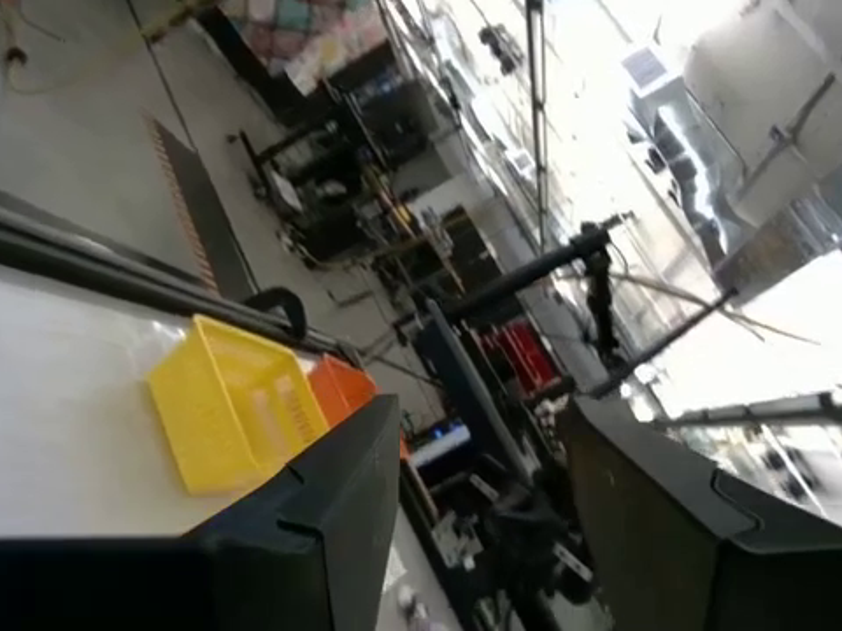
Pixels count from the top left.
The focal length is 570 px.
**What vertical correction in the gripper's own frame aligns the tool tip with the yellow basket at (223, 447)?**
Shift 0.141 meters down.

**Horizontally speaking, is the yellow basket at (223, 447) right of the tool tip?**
no

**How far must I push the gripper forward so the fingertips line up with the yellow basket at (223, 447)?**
The yellow basket at (223, 447) is 0.210 meters ahead.

